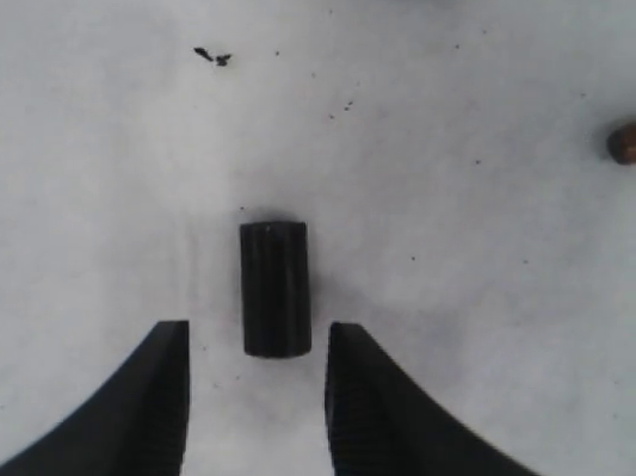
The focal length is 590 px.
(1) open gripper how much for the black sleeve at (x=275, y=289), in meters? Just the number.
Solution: 0.018
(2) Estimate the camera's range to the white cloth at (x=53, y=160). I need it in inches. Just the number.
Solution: 6.6
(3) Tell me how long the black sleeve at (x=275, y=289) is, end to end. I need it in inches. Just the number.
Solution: 1.3
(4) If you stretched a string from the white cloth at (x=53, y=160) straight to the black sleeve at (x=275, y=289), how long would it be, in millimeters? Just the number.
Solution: 74
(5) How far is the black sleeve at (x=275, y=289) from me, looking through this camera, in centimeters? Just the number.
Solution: 14.5
